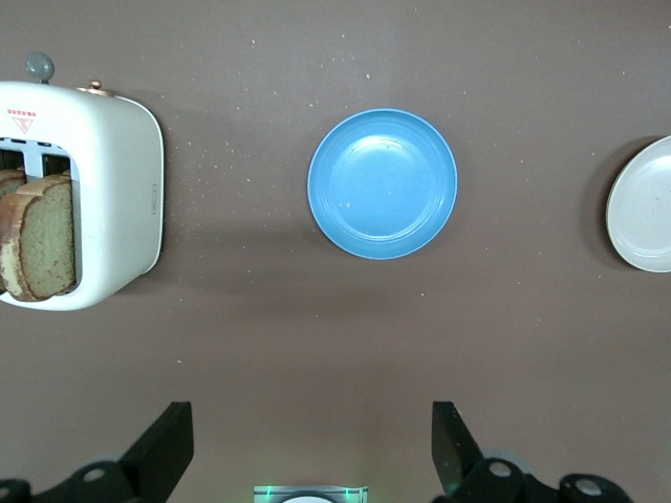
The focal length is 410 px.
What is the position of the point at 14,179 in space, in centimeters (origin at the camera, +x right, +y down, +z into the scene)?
(-29.9, -7.0, 37.0)

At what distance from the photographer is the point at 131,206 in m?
0.444

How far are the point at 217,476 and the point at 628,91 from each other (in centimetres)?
85.0

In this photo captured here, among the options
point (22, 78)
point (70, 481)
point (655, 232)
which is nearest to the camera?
point (70, 481)

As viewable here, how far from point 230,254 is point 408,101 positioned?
320mm

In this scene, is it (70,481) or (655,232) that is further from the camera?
(655,232)

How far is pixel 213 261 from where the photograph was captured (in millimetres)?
576

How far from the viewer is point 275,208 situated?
22.09 inches

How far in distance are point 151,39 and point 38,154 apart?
21.5 centimetres

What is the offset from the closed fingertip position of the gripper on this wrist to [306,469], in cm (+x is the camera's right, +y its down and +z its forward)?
(-4.5, 29.8, 51.6)

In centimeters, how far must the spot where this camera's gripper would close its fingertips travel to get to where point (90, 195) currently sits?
34.2

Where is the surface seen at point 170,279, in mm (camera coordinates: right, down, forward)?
(-242, 33, 580)

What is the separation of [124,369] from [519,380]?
623 mm

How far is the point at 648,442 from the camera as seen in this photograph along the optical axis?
2.308ft

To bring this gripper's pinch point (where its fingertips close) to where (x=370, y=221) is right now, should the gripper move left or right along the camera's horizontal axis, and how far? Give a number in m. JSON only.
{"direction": "right", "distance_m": 0.054}

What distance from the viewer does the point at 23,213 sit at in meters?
0.326

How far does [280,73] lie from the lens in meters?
0.515

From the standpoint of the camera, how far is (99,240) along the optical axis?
402 millimetres

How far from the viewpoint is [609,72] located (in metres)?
0.538

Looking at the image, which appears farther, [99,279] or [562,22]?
[562,22]

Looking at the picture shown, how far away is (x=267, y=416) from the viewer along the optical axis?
0.649m

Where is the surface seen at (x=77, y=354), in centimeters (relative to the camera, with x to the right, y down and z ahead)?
(-39.3, 14.8, 60.3)

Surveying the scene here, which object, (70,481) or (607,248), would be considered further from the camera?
(607,248)

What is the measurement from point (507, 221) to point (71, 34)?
617mm

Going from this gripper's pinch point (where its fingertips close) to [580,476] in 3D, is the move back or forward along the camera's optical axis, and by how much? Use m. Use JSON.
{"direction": "back", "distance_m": 0.064}

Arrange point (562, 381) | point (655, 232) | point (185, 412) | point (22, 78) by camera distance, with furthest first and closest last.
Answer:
point (562, 381), point (655, 232), point (22, 78), point (185, 412)

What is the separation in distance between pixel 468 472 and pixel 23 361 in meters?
0.711
